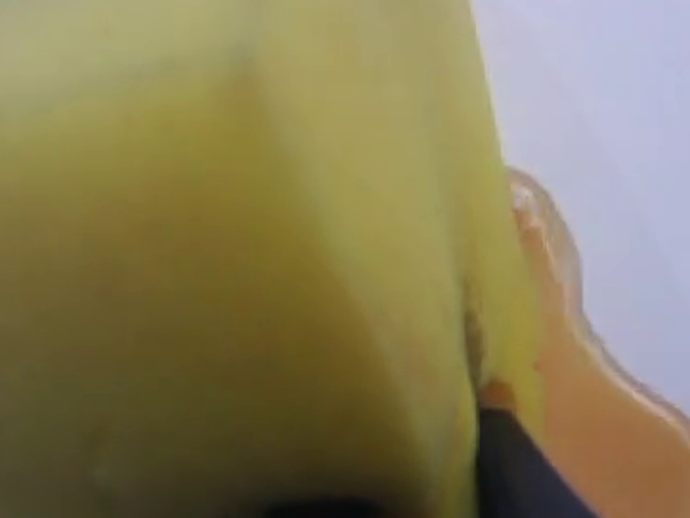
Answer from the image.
- What is the distance between the camera and the surface at [654, 6]?
- Approx. 13.8 centimeters.
- Estimate how far the amber spill at [629, 457] lies from the surface at [637, 333] in the physical scene.
- Approx. 1.8 centimeters.
- Not the pixel distance, the real one: how far is the surface at [490, 25] from the surface at [394, 499]?
- Approx. 8.3 centimeters.
